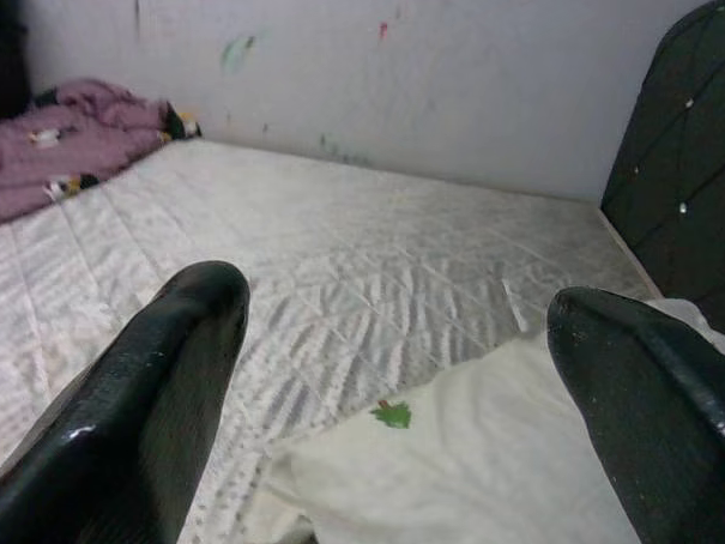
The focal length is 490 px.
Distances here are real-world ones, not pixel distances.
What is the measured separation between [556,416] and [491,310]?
1.452ft

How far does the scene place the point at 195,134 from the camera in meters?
1.537

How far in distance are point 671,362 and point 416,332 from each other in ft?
2.408

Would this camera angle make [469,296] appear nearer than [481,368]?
No

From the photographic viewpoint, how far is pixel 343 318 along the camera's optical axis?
31.75 inches

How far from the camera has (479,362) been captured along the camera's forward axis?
1.765 ft

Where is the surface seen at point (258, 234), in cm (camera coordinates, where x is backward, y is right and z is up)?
(-102.5, -22.0, 8.0)

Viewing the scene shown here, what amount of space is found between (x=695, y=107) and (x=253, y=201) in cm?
97.9

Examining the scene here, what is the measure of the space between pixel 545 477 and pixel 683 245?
2.481 ft

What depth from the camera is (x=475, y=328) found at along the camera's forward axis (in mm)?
823

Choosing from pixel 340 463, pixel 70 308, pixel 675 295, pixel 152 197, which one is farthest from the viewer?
pixel 152 197

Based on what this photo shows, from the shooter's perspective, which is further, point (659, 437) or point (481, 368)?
point (481, 368)

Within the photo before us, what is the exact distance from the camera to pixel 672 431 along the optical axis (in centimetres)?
6.5

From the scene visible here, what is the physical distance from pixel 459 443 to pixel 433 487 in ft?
0.150

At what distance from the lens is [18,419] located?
0.571 metres

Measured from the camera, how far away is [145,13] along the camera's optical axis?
4.646 ft

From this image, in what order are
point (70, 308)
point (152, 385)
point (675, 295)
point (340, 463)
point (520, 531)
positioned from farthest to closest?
point (675, 295), point (70, 308), point (340, 463), point (520, 531), point (152, 385)

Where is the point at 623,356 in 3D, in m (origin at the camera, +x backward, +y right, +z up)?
(-0.076, 0.041, -0.013)

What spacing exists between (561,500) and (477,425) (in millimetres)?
90

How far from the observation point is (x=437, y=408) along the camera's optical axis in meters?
0.468

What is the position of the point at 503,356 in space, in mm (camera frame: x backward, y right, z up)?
(-541, 157, -94)

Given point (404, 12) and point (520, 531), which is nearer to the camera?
point (520, 531)

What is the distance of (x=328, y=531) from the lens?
1.392 ft
